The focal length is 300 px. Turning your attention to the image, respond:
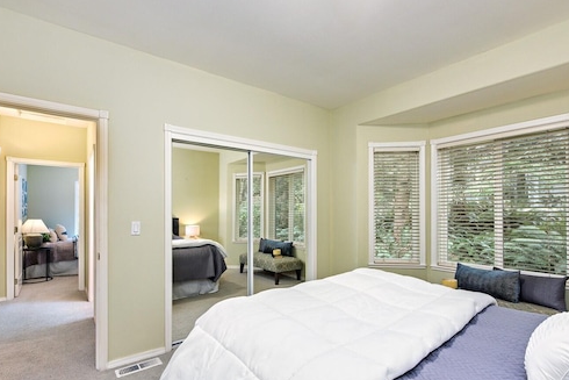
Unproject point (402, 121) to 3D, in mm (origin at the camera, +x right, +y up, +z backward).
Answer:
(1461, 836, -3752)

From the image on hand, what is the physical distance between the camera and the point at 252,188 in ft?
11.8

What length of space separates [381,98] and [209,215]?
246 cm

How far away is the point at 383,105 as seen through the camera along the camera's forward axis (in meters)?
3.58

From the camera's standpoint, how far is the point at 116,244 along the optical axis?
251 cm

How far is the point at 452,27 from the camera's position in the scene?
7.81ft

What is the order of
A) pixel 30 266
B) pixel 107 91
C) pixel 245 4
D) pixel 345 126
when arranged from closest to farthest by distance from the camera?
pixel 245 4 < pixel 107 91 < pixel 345 126 < pixel 30 266

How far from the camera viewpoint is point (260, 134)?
3.55 meters

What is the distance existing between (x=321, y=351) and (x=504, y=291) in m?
2.48

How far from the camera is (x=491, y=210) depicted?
327cm

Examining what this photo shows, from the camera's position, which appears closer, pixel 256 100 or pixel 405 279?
pixel 405 279

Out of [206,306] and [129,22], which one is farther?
[206,306]

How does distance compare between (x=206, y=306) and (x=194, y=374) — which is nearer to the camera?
(x=194, y=374)

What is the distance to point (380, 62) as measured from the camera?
2.92m

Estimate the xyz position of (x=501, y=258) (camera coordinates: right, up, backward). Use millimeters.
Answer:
(2311, -741, -3151)

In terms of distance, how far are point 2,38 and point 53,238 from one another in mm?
5500

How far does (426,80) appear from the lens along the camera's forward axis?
10.4 feet

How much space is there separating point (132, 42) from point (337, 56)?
179 cm

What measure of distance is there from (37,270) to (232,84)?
5.34 m

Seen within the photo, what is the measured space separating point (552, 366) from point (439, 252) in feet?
9.59

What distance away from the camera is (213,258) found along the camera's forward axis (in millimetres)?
3461

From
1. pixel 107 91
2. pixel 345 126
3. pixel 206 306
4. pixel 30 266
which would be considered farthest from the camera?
pixel 30 266

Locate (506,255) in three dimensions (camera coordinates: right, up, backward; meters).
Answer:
(2.34, -0.69, -3.11)
